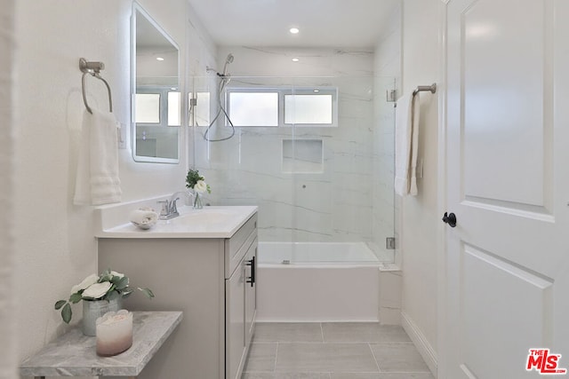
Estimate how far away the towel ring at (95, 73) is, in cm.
131.0
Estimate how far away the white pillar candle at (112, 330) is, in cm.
104.8
